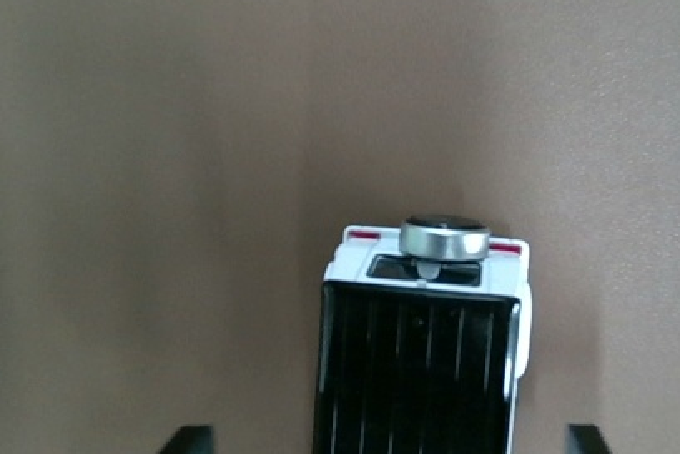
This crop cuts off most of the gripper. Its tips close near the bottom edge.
The white jeep toy seen at (x=416, y=434) is the target. How far do I shift sideways and vertically to align in mm? Just the number. Positive means left and down. Answer: [-7, -16]
I want to know how far the white jeep toy seen at (x=416, y=434) is from the camera. I need it in mm. Just the number. Answer: 134
